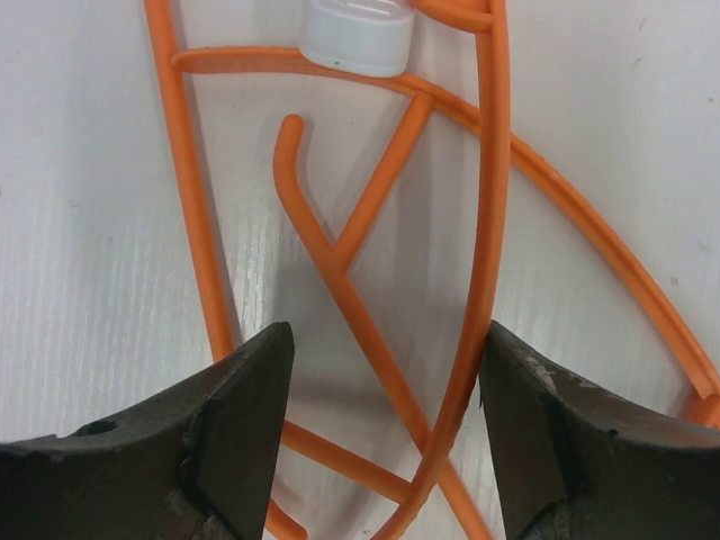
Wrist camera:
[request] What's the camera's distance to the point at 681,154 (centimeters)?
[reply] ~14.5cm
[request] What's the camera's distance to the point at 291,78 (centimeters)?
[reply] ~14.7cm
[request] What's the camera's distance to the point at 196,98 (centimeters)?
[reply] ~14.9cm
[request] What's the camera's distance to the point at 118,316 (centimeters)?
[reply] ~15.4cm
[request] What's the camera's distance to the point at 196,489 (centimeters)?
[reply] ~7.4cm
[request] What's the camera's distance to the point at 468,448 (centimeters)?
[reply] ~15.2cm
